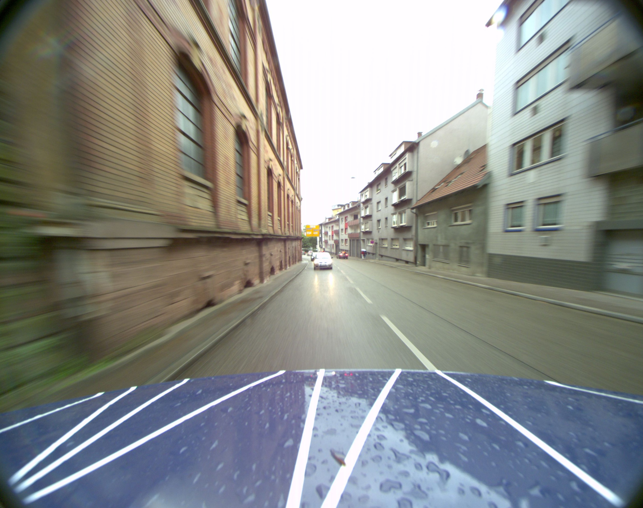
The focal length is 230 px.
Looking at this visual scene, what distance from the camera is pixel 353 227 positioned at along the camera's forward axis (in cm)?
5301

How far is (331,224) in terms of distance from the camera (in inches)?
2797

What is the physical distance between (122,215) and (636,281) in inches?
498

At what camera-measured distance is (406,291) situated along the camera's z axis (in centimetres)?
937

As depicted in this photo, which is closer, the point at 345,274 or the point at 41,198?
the point at 41,198

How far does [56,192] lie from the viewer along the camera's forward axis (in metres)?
2.59

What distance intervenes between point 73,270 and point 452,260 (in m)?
17.5

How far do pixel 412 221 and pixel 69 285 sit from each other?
77.2 feet

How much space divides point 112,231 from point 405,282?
1197 cm

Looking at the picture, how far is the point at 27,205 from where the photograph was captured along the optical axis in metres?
2.75

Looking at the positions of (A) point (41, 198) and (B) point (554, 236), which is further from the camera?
(B) point (554, 236)

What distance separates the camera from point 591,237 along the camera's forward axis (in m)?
7.47

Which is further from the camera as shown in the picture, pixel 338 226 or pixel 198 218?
pixel 338 226

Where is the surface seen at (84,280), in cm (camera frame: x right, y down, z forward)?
(-293, 29, 277)

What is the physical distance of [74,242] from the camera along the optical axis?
2.58m

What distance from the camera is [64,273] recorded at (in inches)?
105

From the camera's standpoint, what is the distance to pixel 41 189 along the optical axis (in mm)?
2747

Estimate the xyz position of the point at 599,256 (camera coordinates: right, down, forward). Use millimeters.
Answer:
(8953, -5, 7314)

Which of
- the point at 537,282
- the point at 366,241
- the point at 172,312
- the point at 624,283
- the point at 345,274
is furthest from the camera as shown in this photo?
the point at 366,241

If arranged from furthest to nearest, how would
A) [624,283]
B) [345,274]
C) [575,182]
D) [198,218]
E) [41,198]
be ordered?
[345,274], [575,182], [624,283], [198,218], [41,198]

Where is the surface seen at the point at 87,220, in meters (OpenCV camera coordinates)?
(-2.89, -0.45, 2.77)

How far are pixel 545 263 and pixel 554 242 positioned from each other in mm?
865

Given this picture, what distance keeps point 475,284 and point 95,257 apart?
43.6 feet
